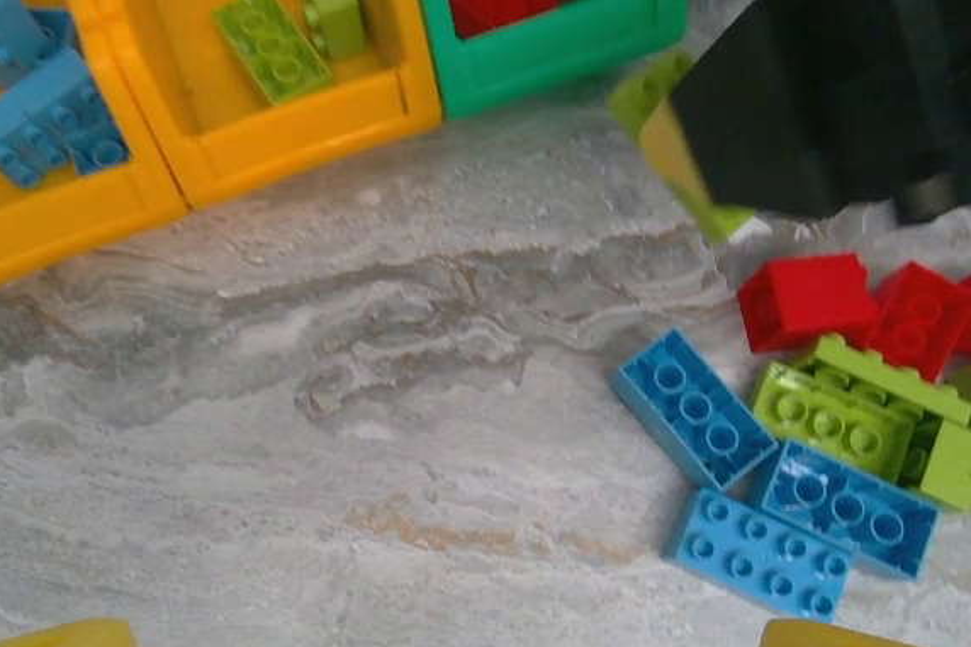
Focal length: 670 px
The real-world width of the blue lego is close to 36 mm.
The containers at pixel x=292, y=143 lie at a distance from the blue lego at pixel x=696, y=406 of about 206 mm.
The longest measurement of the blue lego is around 65 mm.
